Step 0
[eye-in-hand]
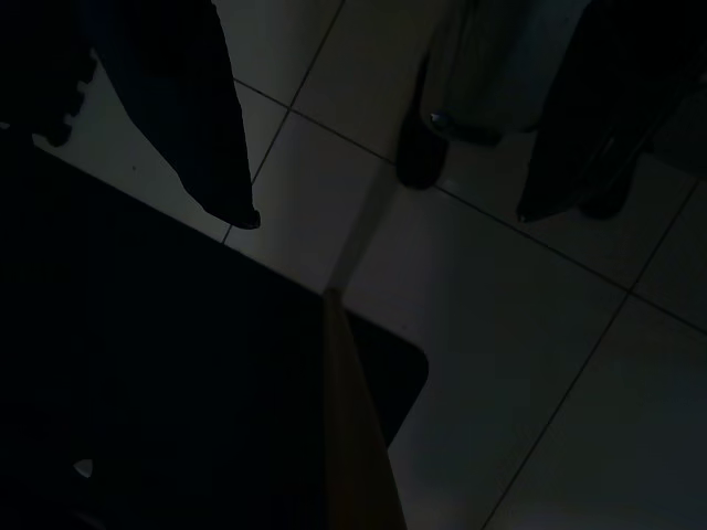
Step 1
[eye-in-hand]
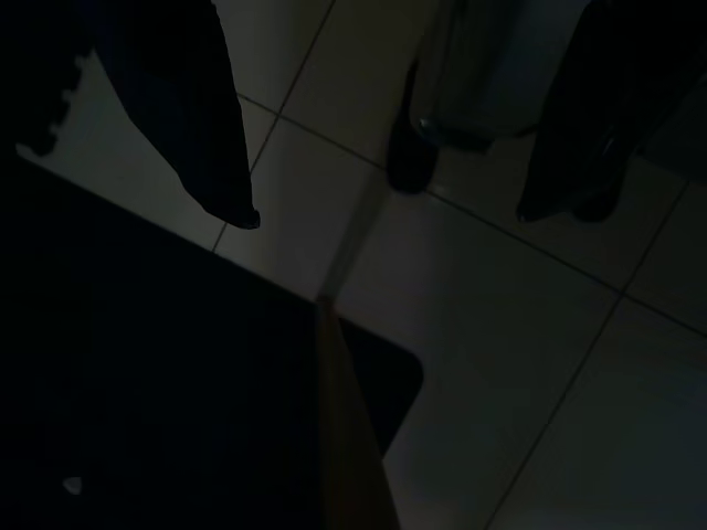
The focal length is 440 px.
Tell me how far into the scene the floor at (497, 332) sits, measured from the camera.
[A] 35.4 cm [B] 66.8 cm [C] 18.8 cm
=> B
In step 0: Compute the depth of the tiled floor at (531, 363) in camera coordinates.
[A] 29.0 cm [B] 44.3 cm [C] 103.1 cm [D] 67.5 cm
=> D
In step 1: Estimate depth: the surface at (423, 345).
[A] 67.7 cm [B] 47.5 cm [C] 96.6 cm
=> A
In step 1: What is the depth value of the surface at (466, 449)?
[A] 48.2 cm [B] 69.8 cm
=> B
